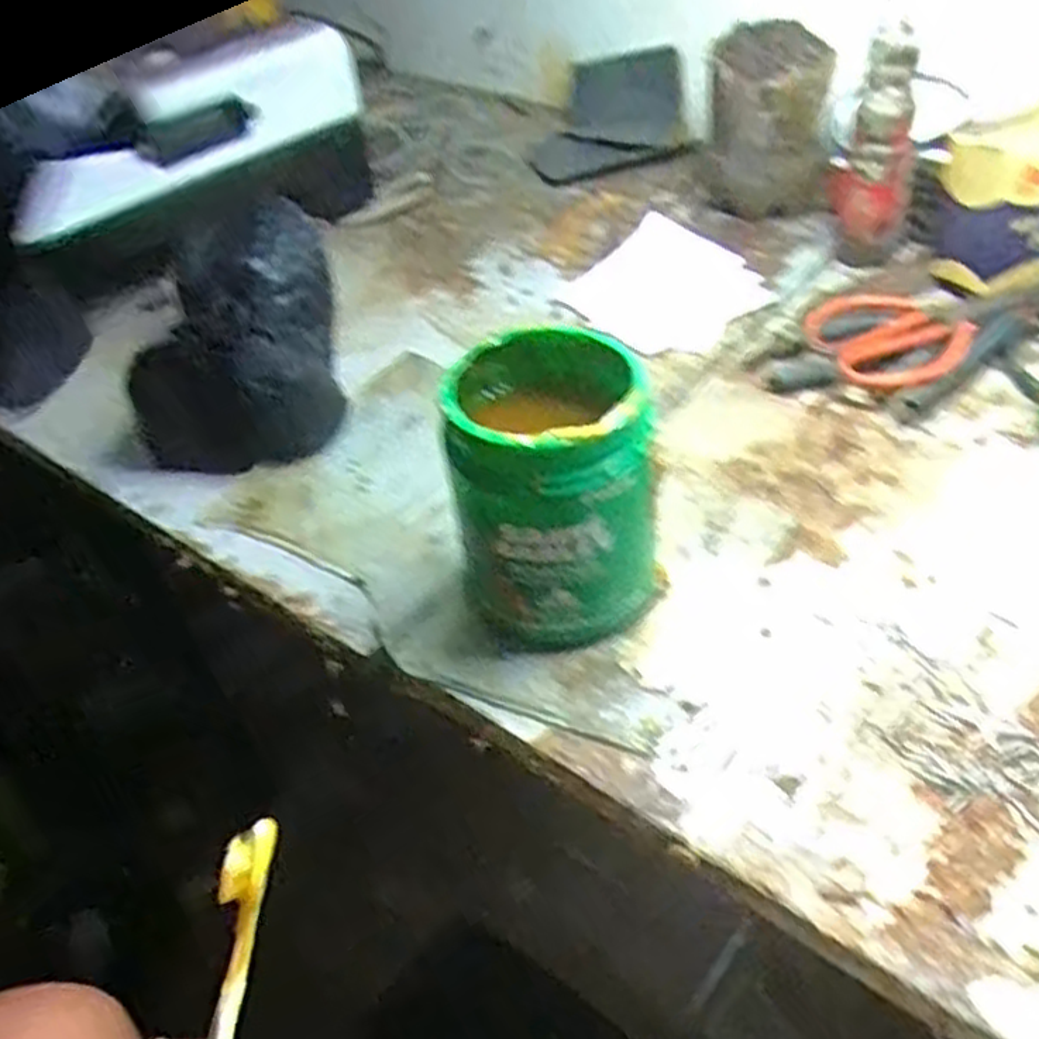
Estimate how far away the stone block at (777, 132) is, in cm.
75.2
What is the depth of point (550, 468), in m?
0.412
